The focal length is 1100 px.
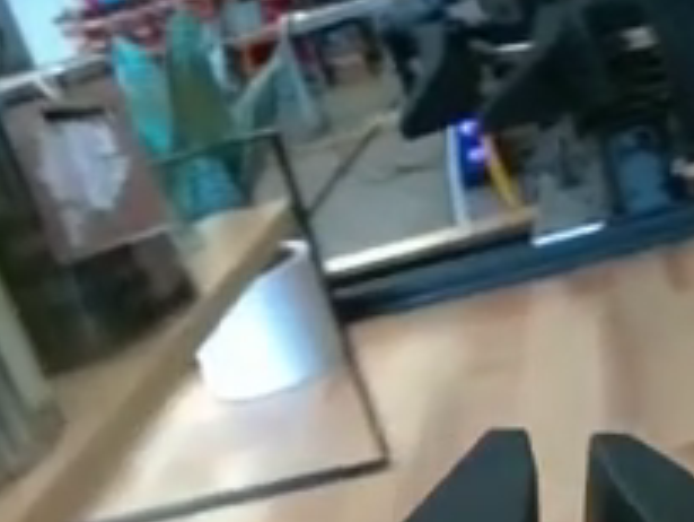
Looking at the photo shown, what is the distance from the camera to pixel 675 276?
20.19 inches

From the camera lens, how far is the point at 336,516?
1.379 ft

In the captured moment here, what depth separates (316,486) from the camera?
45.0 cm

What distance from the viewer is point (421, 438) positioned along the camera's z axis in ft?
1.48

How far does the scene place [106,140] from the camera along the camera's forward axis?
1.314 feet

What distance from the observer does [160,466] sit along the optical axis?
0.50m

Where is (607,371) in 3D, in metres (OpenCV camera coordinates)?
(0.111, 0.046, 0.453)

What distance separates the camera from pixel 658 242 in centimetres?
55.1

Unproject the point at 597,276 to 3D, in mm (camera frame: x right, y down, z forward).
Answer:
(127, 8, 541)

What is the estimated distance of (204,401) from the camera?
551 mm

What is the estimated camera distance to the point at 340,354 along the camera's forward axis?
1.808ft

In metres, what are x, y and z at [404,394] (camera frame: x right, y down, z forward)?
(0.027, 0.060, 0.491)
